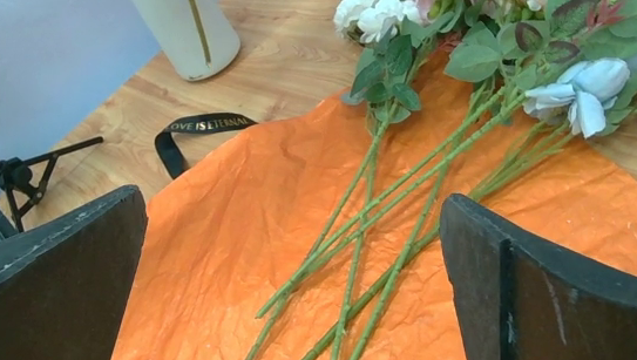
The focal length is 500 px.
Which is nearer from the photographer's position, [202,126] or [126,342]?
[126,342]

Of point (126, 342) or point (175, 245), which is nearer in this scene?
point (126, 342)

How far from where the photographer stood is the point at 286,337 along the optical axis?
0.391 m

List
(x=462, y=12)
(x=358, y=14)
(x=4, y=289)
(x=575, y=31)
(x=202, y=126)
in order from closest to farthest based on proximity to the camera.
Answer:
(x=4, y=289) < (x=575, y=31) < (x=462, y=12) < (x=358, y=14) < (x=202, y=126)

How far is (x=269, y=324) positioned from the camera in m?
0.391

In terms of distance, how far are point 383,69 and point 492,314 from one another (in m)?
0.381

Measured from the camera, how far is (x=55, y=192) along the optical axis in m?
0.644

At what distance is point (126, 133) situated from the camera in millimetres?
673

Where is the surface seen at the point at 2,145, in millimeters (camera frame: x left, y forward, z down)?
(466, 729, -50)

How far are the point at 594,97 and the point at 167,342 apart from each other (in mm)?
384

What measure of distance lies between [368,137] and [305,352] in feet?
0.684

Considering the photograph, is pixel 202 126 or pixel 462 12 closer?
pixel 462 12

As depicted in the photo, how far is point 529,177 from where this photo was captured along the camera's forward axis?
397 mm

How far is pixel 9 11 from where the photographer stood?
673mm

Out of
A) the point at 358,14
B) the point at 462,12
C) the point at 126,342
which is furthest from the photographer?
the point at 358,14

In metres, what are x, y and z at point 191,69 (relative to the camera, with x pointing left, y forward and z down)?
(0.170, 0.664, -0.149)

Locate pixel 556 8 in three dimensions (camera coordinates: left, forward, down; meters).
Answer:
(-0.182, 0.376, -0.131)

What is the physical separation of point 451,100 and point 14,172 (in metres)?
0.520

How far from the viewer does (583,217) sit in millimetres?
362

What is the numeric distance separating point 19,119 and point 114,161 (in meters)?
0.213

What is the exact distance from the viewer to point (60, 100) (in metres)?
0.760

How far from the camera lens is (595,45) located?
36.9cm

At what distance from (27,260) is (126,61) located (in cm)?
79.2
